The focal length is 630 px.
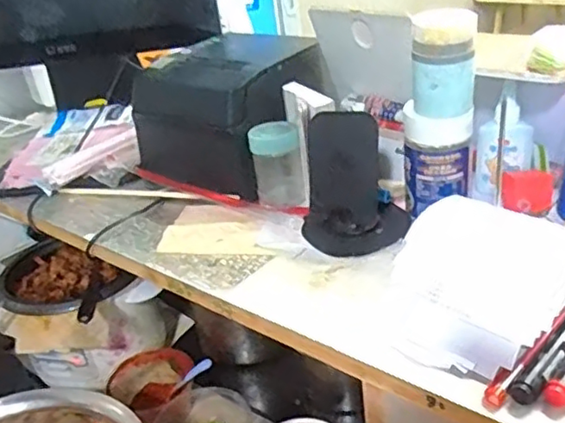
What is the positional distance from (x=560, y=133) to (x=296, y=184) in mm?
245

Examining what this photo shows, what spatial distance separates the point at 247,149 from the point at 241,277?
5.36 inches

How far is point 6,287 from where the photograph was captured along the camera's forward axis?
0.855m

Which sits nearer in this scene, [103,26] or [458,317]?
[458,317]

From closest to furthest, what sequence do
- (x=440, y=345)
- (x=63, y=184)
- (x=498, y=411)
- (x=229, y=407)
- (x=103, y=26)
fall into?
(x=498, y=411), (x=440, y=345), (x=63, y=184), (x=103, y=26), (x=229, y=407)

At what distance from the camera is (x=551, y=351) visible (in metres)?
0.367

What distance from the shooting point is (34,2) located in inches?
28.94

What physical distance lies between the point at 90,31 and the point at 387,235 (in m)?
0.447

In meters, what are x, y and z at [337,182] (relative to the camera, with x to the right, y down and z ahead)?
(0.046, -0.024, 0.519)

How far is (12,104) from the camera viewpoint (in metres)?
0.930

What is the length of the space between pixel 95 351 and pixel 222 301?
1.348 ft

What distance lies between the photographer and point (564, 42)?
2.452 m

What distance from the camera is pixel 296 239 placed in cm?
53.8

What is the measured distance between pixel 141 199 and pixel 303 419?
0.316 m

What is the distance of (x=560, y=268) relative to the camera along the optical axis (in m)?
0.385

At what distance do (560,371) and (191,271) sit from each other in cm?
29.1

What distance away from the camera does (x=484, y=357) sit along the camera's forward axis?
0.369 metres

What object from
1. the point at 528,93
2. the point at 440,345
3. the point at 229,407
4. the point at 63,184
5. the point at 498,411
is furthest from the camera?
the point at 229,407

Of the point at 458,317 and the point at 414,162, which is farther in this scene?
the point at 414,162

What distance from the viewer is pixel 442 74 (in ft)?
1.520

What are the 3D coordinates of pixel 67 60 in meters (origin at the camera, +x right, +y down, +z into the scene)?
(-0.265, -0.186, 0.789)

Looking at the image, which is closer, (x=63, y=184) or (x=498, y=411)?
(x=498, y=411)

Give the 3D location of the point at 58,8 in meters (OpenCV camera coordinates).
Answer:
(-0.256, -0.232, 0.734)
